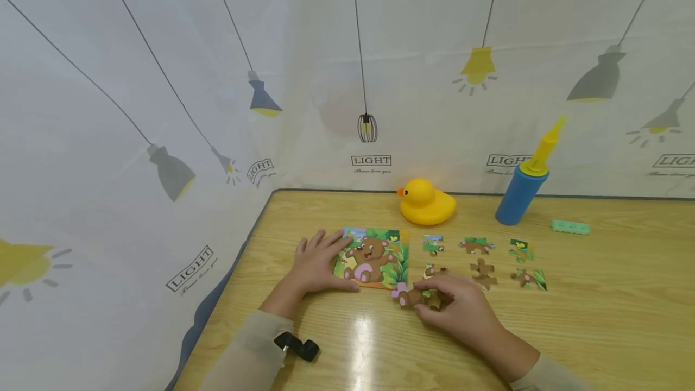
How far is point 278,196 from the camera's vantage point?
742mm

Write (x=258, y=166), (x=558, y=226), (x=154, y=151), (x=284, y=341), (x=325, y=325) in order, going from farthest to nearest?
(x=258, y=166) > (x=558, y=226) > (x=325, y=325) > (x=284, y=341) > (x=154, y=151)

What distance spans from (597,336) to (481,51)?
20.29 inches

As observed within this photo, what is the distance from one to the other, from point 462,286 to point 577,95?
39.7 cm

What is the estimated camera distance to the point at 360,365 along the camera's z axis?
43.2 centimetres

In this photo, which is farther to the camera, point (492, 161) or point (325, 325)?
point (492, 161)

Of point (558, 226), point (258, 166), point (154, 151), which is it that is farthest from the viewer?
point (258, 166)

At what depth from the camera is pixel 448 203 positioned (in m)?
0.594

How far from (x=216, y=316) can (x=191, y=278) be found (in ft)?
0.366

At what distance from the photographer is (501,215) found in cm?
56.8

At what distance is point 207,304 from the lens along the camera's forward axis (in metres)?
0.527

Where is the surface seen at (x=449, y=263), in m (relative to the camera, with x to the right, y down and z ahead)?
(0.204, 0.149, 0.537)

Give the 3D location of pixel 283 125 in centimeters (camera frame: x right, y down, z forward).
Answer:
(-13.6, -16.8, 58.5)

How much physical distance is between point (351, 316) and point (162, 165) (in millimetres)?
404

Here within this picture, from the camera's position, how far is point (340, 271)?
0.550 metres

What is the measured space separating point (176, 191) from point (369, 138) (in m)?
0.372

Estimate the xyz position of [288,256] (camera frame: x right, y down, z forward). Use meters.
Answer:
(-0.127, 0.146, 0.594)

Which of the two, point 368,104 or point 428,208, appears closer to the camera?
point 368,104

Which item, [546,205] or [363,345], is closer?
[363,345]

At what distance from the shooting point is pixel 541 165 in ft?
1.520

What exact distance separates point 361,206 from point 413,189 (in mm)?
141

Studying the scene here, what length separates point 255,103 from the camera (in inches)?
21.42

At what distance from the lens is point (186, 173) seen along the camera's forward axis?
41.1cm
